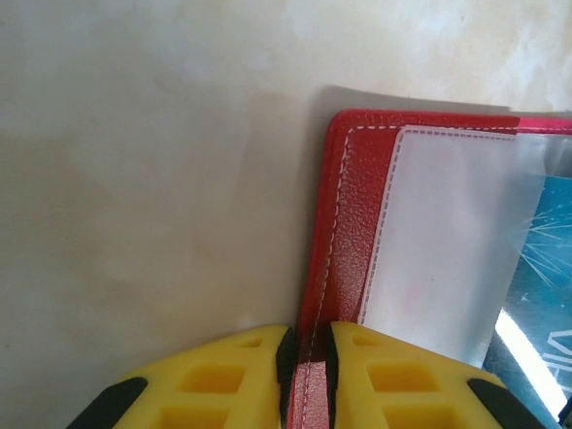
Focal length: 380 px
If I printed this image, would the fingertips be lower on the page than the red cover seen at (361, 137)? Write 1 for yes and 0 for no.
1
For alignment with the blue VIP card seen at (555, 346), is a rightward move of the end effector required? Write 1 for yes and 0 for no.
1
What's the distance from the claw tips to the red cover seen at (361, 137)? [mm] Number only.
51
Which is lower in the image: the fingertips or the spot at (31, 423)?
the spot at (31, 423)
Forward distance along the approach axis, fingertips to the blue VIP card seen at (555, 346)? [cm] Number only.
1.7
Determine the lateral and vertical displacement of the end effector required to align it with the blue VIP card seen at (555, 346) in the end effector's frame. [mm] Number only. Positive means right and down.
(77, 20)
